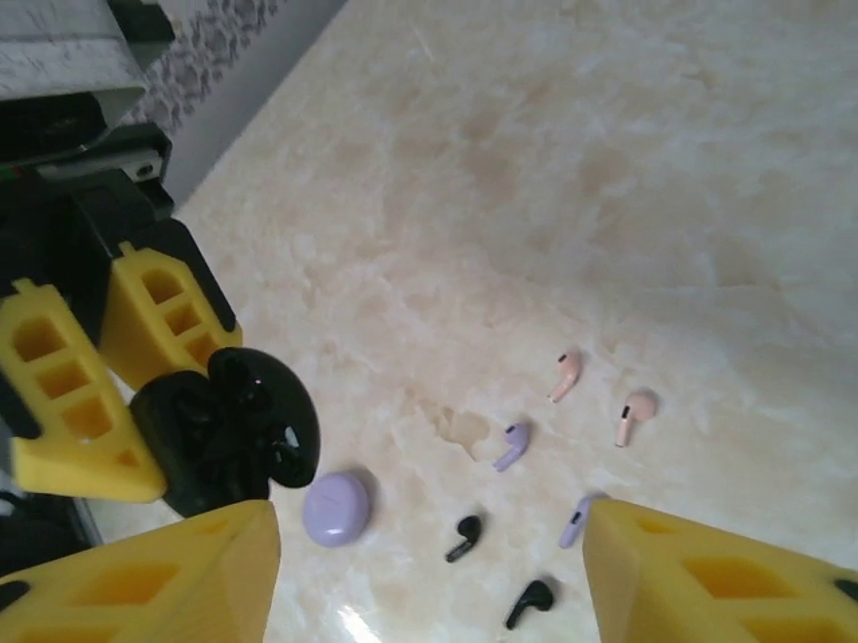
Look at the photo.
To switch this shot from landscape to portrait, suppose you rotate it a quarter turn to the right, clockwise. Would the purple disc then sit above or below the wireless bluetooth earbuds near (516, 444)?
Above.
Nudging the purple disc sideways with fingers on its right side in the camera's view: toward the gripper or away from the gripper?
Away from the gripper.
